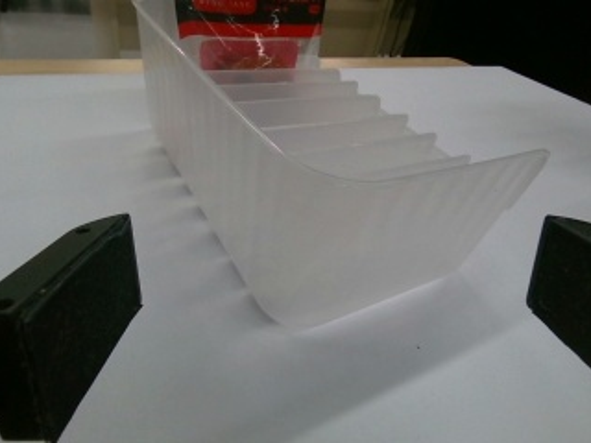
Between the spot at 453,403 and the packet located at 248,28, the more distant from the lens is the packet located at 248,28.
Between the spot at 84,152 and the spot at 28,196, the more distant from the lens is the spot at 84,152.
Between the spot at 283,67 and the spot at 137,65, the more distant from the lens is the spot at 137,65.
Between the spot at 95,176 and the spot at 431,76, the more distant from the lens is the spot at 431,76.
